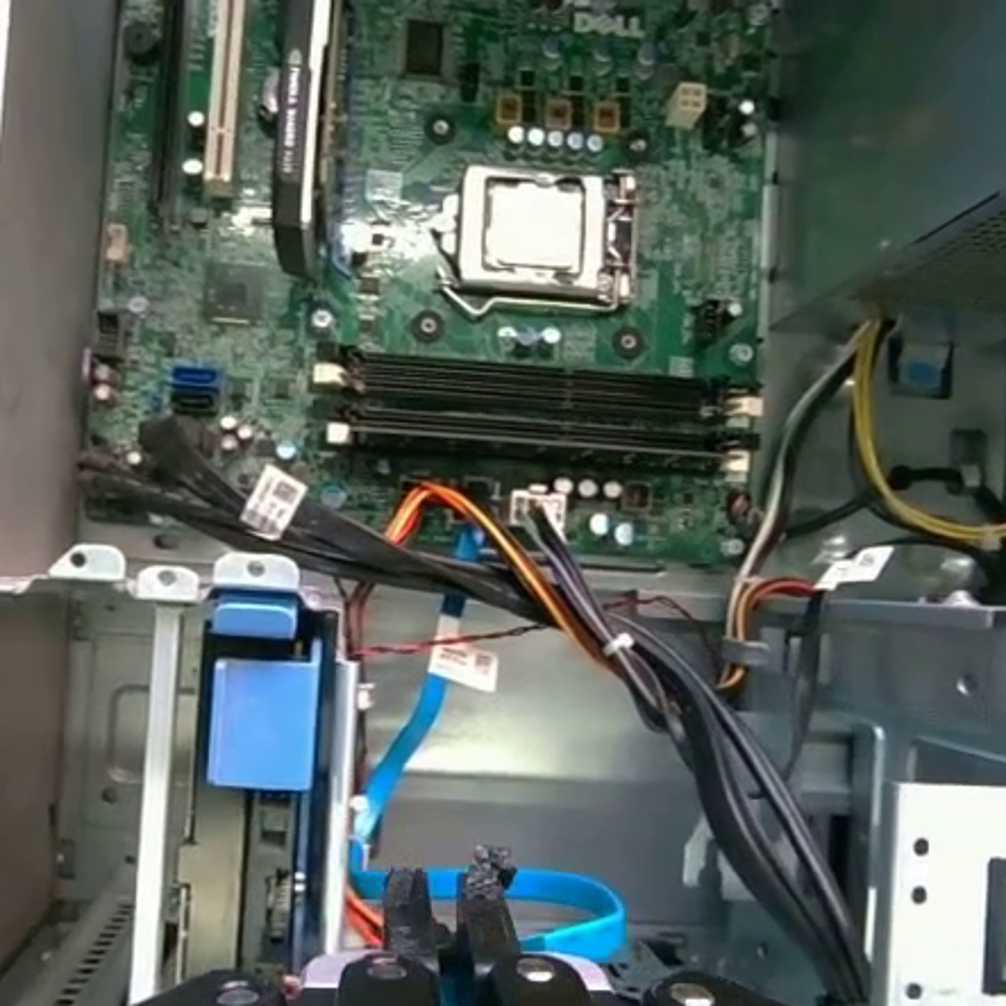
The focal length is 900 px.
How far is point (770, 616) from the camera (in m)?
0.31
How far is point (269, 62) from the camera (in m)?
0.33
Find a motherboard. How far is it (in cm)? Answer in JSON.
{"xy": [443, 239], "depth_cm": 32.9}
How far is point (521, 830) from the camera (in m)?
0.34
